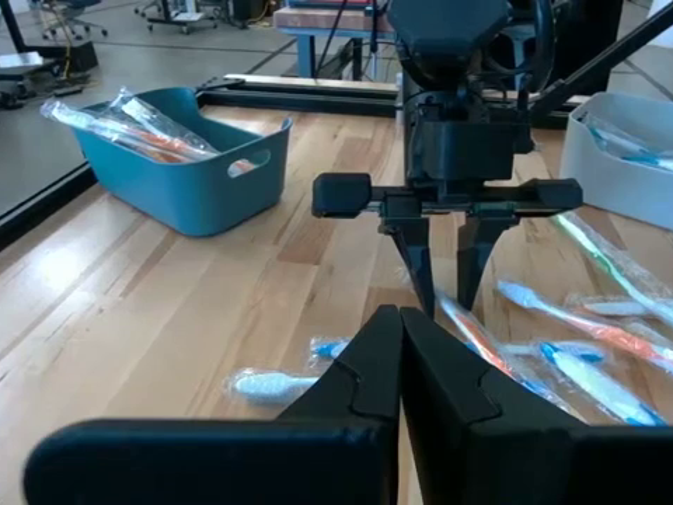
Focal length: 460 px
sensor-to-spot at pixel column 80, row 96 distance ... 340.1 cm
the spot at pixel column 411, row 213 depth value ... 30.1 cm
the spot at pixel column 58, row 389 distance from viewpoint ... 28.0 cm
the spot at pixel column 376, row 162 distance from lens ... 54.8 cm
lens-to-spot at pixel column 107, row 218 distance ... 44.5 cm
